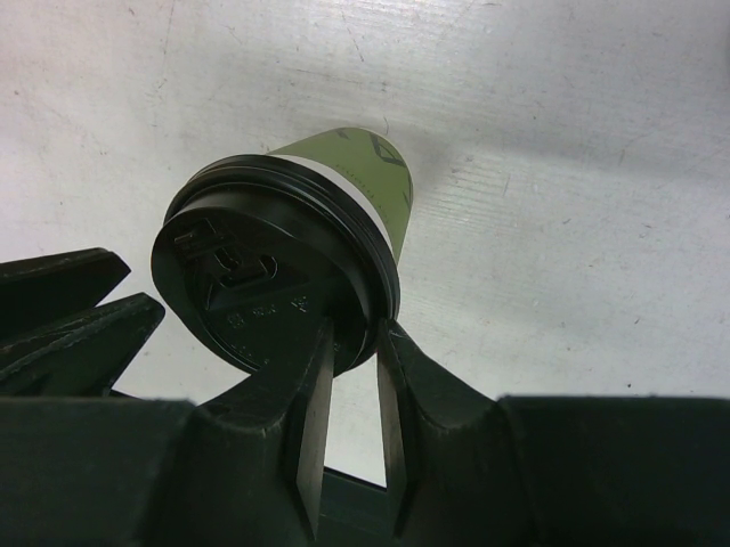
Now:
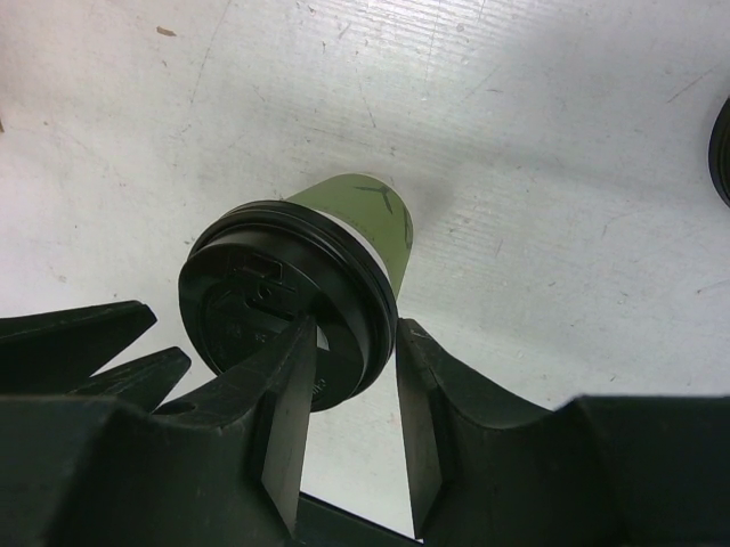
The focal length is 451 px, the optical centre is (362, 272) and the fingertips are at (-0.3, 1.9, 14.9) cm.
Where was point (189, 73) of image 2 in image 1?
[159, 20]
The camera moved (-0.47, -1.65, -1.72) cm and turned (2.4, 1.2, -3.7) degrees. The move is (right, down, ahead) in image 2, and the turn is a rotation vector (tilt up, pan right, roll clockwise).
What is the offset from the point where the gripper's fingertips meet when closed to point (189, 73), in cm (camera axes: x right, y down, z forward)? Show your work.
In image 1: (159, 20)
Lens distortion: small
With the camera's turn undone = (159, 20) rotated by (-2.4, -1.2, 3.7) degrees = (168, 29)
Shift in y = 29 - 73 = -44 px
Pixels from centre = 29 - 272 = -243 px
Depth = (focal length · move down - pixels from centre · move ahead) / shift = (451 · (-1.65) - (-243) · (-1.72)) / (-44) = (-744.15 - 417.96) / (-44) = -1162.11 / (-44) = 26.4 cm
Right of the camera ≈ -10.2 cm
Down from the camera ≈ -11.8 cm
From the fingertips = (right, down, depth) - fingertips = (-10.2, -11.8, 26.4) - (-0.3, 1.9, 14.9) = (-9.9, -13.7, 11.5) cm
Between the fingers? no
